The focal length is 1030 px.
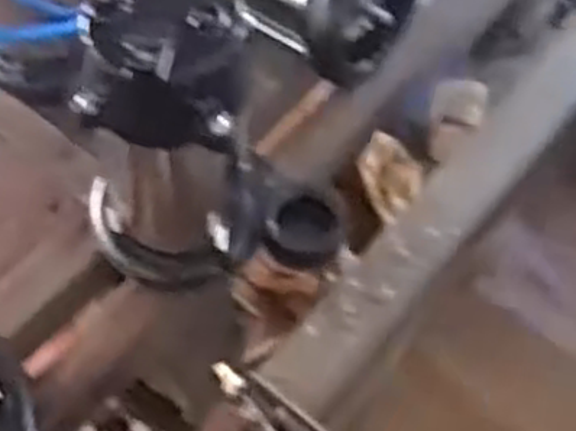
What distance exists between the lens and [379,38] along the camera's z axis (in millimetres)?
778

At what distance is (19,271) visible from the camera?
0.714 m

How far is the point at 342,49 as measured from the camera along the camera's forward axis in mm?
735

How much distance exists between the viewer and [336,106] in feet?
2.606

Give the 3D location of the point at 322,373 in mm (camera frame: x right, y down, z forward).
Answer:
(22, 102, 674)

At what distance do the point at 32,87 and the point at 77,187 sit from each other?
0.084m

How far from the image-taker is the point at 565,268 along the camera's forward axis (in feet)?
2.755

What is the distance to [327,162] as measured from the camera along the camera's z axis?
2.560ft

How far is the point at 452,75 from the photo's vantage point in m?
0.810

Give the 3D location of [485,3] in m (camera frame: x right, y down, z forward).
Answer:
(0.160, -0.172, 0.832)

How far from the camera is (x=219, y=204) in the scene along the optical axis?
68.6cm

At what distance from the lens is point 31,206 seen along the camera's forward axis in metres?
0.735

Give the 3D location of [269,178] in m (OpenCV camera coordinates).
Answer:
(-0.013, -0.026, 0.732)
